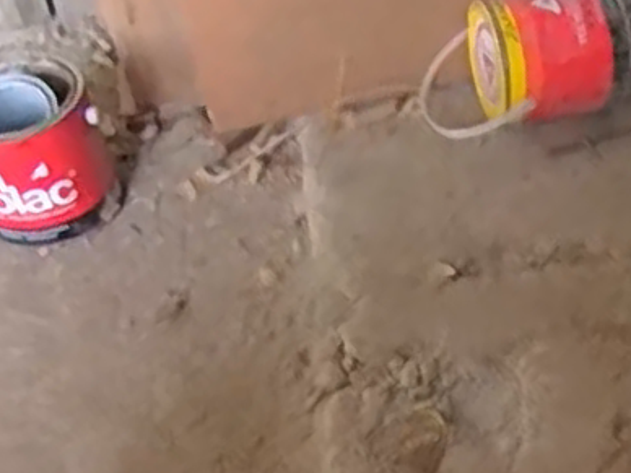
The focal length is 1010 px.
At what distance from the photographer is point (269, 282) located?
1.120 meters

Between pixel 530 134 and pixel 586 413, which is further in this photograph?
pixel 530 134

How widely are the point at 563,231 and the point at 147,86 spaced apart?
1.815 feet

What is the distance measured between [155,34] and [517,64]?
17.34 inches

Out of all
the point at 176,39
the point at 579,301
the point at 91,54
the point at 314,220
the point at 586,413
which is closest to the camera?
the point at 586,413

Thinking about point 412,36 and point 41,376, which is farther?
point 412,36

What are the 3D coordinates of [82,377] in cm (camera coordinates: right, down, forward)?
(-22.6, 14.1, 106.1)

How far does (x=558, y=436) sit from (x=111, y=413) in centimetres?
43.4

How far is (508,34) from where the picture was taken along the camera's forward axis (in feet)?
3.780

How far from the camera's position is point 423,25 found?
4.072ft

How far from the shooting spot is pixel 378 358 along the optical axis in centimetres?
99.5

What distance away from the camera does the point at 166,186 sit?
49.73 inches

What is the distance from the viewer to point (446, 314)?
3.368ft

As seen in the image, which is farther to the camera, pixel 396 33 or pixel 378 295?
pixel 396 33

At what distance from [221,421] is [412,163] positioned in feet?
1.242

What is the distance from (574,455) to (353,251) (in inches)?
13.16

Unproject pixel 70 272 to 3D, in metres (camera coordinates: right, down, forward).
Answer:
(-0.259, 0.039, 1.164)

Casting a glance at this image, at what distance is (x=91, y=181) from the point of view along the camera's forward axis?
1.164 meters

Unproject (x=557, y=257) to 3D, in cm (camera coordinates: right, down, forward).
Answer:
(26.0, 2.3, 106.9)

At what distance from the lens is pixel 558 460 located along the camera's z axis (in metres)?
0.897

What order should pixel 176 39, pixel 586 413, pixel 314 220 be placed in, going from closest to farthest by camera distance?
1. pixel 586 413
2. pixel 314 220
3. pixel 176 39

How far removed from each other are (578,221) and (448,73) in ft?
0.899

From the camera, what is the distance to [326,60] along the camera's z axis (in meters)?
1.263
